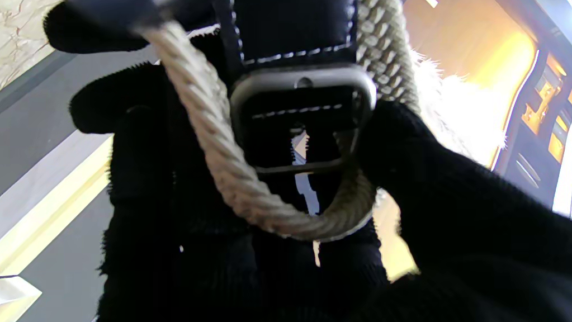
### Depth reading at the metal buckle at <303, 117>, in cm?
8.9 cm.

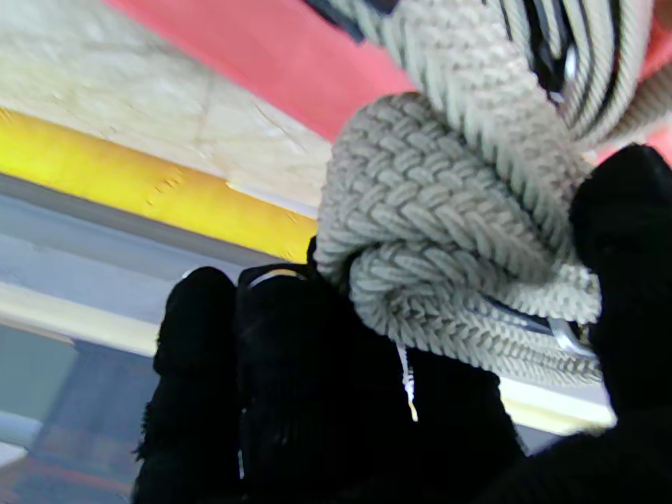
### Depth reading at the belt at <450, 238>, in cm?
7.7 cm.

